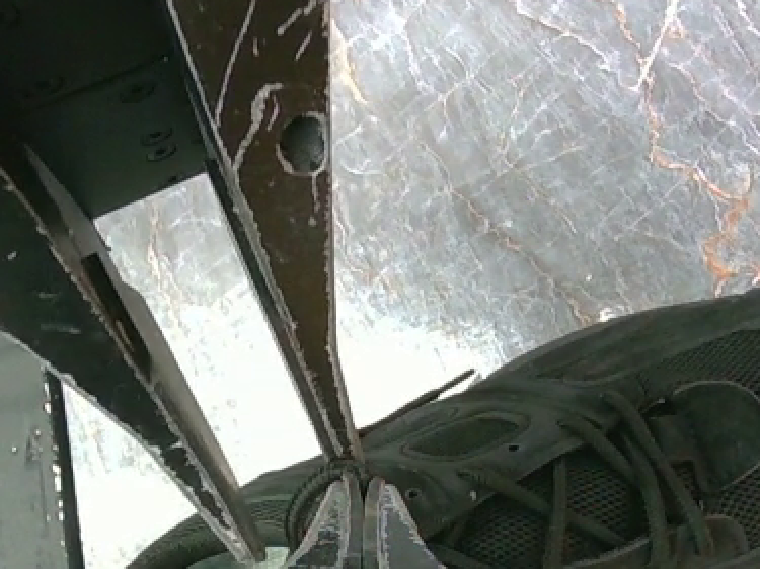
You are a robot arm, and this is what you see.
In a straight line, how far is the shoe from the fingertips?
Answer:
0.102 meters
